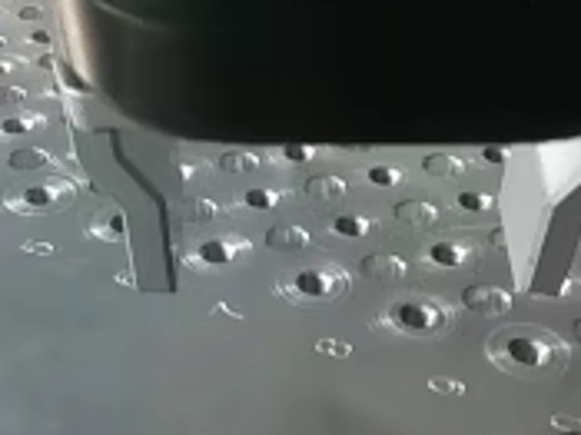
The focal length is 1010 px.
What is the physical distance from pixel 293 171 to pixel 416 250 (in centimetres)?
3.5

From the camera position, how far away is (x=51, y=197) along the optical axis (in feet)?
0.668

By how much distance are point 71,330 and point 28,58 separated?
4.02 inches

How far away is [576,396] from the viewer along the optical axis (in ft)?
0.547

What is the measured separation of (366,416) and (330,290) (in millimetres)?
31

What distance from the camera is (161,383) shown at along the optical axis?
163mm

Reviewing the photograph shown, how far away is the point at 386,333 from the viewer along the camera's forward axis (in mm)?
176

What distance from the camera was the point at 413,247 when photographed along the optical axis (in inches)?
7.74

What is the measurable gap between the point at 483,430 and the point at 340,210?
0.200ft

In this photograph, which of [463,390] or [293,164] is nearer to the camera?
[463,390]

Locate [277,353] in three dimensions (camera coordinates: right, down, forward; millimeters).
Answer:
(-2, 23, 170)

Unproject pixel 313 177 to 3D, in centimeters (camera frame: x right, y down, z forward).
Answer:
(0.5, -0.9, 21.5)

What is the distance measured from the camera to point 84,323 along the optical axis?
6.83 inches

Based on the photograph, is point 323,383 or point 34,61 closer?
point 323,383

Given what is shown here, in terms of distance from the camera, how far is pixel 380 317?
18.0cm

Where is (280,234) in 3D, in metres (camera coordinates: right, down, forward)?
(-0.002, 0.003, 0.198)

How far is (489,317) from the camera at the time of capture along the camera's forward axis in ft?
0.595

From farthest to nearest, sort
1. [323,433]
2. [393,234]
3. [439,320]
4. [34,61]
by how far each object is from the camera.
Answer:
[34,61], [393,234], [439,320], [323,433]

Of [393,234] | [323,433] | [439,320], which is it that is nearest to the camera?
[323,433]

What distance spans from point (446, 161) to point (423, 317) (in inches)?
2.10

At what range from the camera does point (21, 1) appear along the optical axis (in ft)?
0.910

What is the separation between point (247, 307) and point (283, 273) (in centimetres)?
1.2

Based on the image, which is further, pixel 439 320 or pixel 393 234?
pixel 393 234
